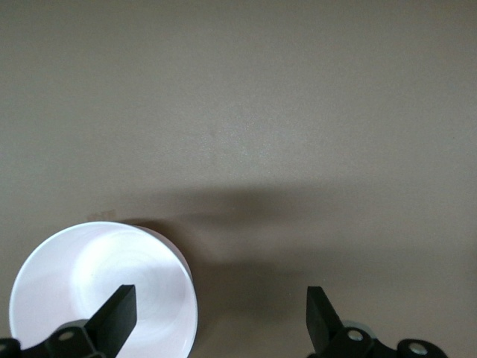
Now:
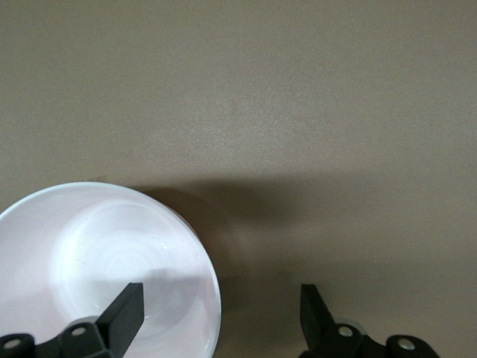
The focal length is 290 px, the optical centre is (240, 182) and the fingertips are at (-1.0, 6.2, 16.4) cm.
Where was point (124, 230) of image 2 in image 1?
[125, 251]
